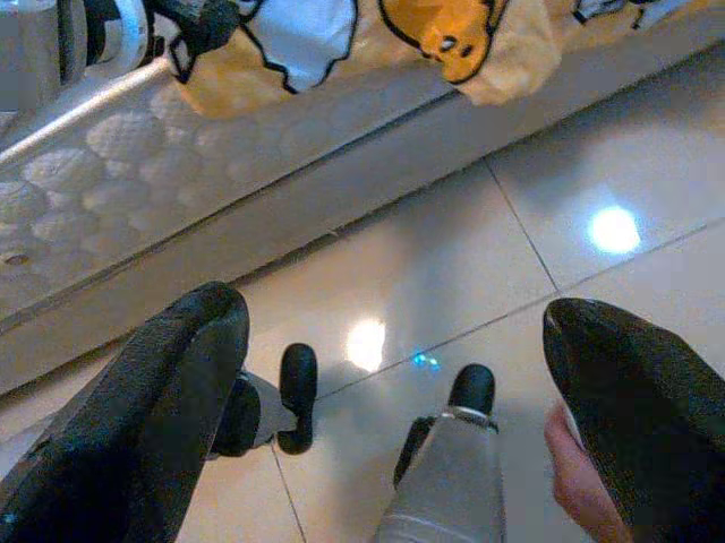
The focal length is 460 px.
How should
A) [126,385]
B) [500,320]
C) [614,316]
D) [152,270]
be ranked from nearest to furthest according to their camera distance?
1. [126,385]
2. [614,316]
3. [152,270]
4. [500,320]

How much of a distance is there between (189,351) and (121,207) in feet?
1.53

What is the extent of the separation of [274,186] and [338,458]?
453 millimetres

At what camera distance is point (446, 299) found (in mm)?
749

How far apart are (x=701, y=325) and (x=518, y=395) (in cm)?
29.0

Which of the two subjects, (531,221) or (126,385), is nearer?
(126,385)

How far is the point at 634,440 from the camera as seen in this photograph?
72mm

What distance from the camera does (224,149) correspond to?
1.493 feet

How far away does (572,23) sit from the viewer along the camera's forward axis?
1.508 feet

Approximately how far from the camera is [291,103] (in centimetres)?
43.3

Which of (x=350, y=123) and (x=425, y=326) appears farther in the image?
(x=425, y=326)

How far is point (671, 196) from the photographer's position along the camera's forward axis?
2.343ft

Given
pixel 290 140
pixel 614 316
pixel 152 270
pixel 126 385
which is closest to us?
pixel 126 385

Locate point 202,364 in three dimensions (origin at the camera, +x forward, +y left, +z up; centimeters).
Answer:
(7.6, 2.6, -1.6)

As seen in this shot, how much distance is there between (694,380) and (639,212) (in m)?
0.77

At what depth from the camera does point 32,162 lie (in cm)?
38.3

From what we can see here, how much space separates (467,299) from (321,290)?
0.25 metres

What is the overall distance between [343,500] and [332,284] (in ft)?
1.14

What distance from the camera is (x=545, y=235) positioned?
0.74 meters

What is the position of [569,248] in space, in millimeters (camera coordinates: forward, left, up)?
(728, -335, 29)

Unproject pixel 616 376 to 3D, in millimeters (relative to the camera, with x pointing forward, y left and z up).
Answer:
(76, -43, -18)

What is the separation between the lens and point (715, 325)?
0.67m

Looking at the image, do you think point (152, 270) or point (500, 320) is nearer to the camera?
point (152, 270)
